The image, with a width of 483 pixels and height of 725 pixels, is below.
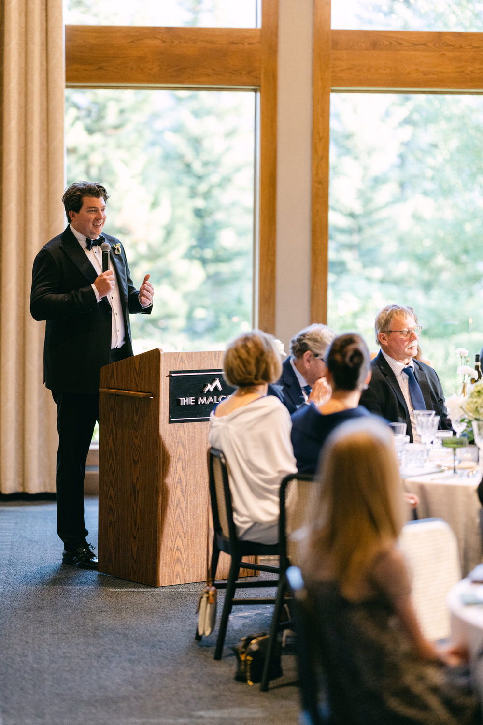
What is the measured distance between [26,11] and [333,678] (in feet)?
28.4

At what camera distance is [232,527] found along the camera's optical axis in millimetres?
5773

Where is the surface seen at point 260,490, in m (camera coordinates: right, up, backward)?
(0.07, -0.47, -5.82)

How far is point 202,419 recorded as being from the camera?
770cm

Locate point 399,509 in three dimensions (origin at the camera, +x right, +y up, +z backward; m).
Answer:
(0.32, -0.30, -3.22)

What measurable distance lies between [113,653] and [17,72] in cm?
603

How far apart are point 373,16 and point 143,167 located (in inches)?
81.4

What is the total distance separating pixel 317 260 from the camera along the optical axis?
460 inches

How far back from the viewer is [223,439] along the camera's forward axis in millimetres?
5820

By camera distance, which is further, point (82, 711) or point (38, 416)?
point (38, 416)

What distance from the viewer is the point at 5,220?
11234 millimetres

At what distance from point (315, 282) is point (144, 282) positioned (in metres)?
3.29

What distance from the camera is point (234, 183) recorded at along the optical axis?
39.8ft

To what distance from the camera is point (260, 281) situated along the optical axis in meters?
11.7

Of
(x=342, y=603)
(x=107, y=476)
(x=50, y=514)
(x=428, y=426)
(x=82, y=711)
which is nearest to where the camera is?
(x=342, y=603)

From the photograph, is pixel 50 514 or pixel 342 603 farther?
pixel 50 514

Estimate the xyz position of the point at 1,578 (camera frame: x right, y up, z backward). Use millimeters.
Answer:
(-1203, -1084, -7937)

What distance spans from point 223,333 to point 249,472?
6.52 meters

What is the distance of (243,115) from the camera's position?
12.0m

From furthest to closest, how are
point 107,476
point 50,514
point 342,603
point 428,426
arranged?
point 50,514 → point 107,476 → point 428,426 → point 342,603

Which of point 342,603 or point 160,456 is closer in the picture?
point 342,603

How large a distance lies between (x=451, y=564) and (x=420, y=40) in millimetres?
7883

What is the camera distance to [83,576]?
8.05 metres
